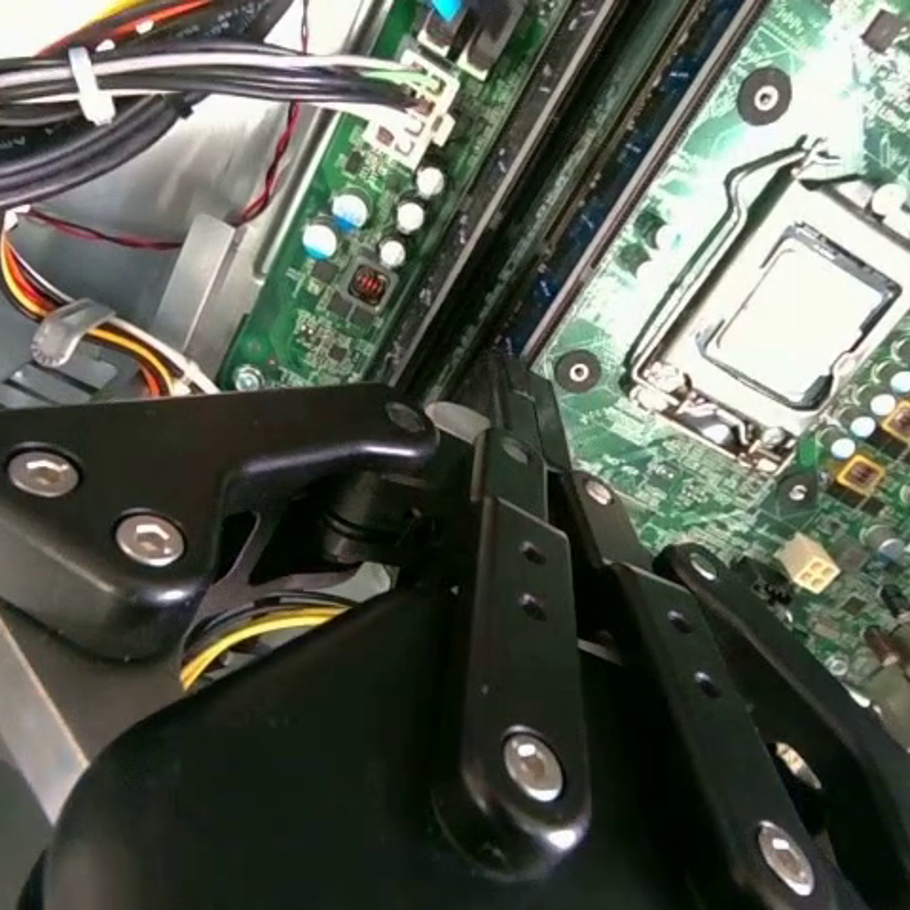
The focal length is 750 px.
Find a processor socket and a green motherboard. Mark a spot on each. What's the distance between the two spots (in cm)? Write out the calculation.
Processor socket: at (802, 283), depth ≈ 18.0 cm
Green motherboard: at (827, 408), depth ≈ 19.7 cm
Gap in the image plane ≈ 3.3 cm
Depth gap = 19.7 - 18.0 = 1.7 cm
Total distance = √(gap in the image plane² + depth gap²) = √(3.3² + 1.7²) = 3.7 cm
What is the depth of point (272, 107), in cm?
17.5
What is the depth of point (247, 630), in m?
0.177
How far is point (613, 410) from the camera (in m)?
0.201
